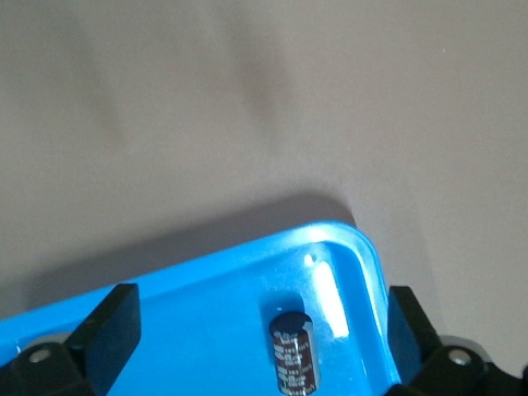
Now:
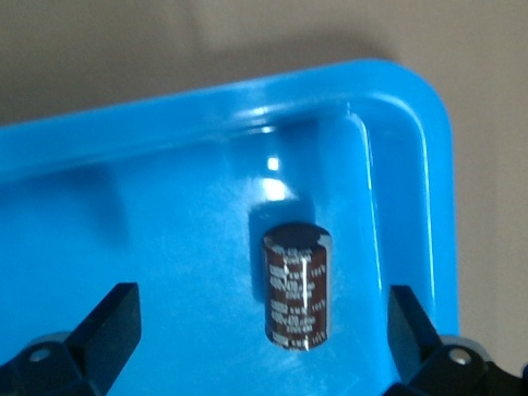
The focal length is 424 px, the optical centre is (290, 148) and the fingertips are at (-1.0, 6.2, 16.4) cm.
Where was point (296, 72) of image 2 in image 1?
[276, 233]
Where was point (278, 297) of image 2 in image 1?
[281, 364]
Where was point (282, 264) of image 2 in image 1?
[280, 344]
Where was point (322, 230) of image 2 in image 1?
[307, 318]
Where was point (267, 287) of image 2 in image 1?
[274, 358]
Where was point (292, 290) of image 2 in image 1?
[288, 360]
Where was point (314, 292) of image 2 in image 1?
[302, 360]
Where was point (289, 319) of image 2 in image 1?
[289, 377]
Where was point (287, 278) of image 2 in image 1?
[284, 352]
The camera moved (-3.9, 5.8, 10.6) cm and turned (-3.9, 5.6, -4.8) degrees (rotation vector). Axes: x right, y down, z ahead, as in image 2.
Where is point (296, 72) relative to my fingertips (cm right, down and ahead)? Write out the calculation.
In image 1: (276, 233)
Lens distortion: small
Corrected for the turn = (276, 233) rotated by (3.9, -5.6, 4.8) degrees = (229, 201)
Parallax in y = 201 − 72 = 129 px
Pixels from centre = 201 − 148 = 53 px
Depth = (focal length × move down − pixels from centre × move ahead) ÷ parallax = (424 × 5.8 − 53 × 10.6) ÷ 129 = (2459.2 − 561.8) ÷ 129 = 1897.4 ÷ 129 = 14.7 cm
Right of the camera = (x − centre x) × depth ÷ focal length = (296 − 290) × 14.7 ÷ 424 = 0.2 cm
Down from the camera = (y − centre y) × depth ÷ focal length = (72 − 148) × 14.7 ÷ 424 = -2.6 cm
From the fingertips = (right, down, depth) − fingertips = (0.2, -2.6, 14.7) − (-1.0, 6.2, 16.4) = (1.2, -8.8, -1.7) cm
Is that point where the fingertips would close? no
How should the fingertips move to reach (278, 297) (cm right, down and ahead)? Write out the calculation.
In image 1: (281, 364)
Lens distortion: small
Corrected for the turn = (281, 364) rotated by (3.9, -5.6, 4.8) degrees = (224, 327)
Parallax in x = 224 − 278 = -54 px
Pixels from centre = 224 − 290 = -66 px
Depth = (focal length × move right − pixels from centre × move ahead) ÷ parallax = (424 × (-3.9) − (-66) × 10.6) ÷ (-54) = (-1653.6 − (-699.6)) ÷ (-54) = -954 ÷ (-54) = 17.7 cm
Right of the camera = (x − centre x) × depth ÷ focal length = (278 − 290) × 17.7 ÷ 424 = -0.5 cm
Down from the camera = (y − centre y) × depth ÷ focal length = (297 − 148) × 17.7 ÷ 424 = 6.2 cm
From the fingertips = (right, down, depth) − fingertips = (-0.5, 6.2, 17.7) − (-1.0, 6.2, 16.4) = (0.5, 0.0, 1.3) cm
Is that point where the fingertips would close? maybe
